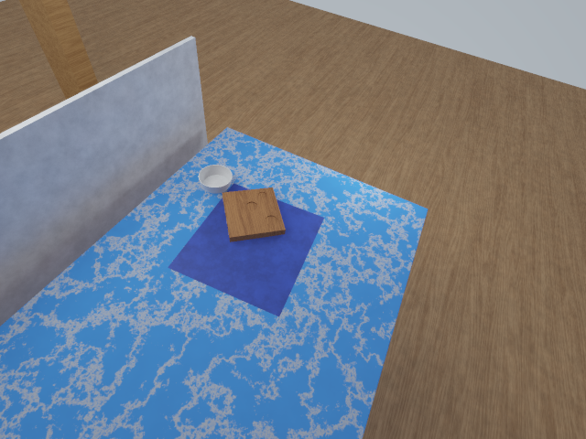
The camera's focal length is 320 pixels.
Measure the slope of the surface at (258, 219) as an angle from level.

0°

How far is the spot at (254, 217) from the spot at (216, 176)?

0.27 meters

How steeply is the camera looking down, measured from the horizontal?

51°

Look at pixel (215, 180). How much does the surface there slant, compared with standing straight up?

90°

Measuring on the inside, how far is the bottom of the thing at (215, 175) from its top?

0.04 meters

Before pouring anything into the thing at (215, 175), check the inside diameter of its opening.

0.12 meters

